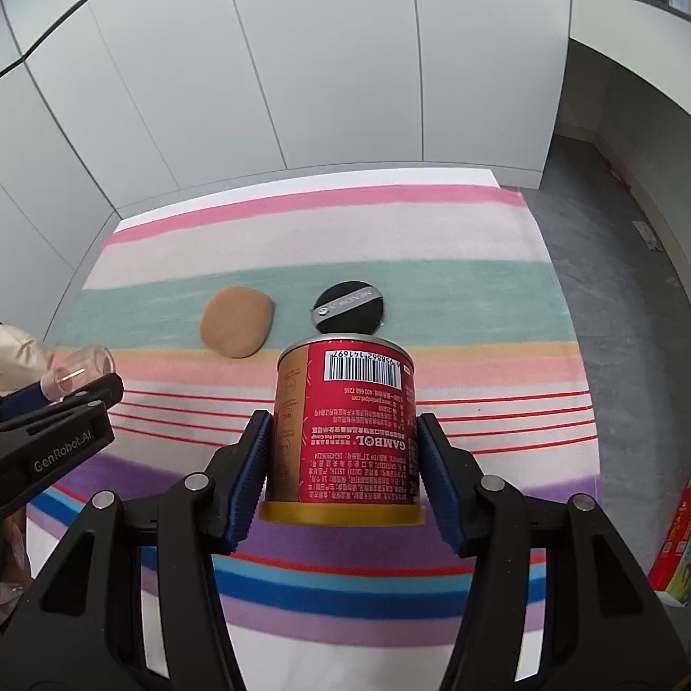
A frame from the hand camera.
the red can located at (346,454) real width (cm):
4.6
nearest to cam (the small black round disc located at (361,318)|the red can located at (346,454)):
red can
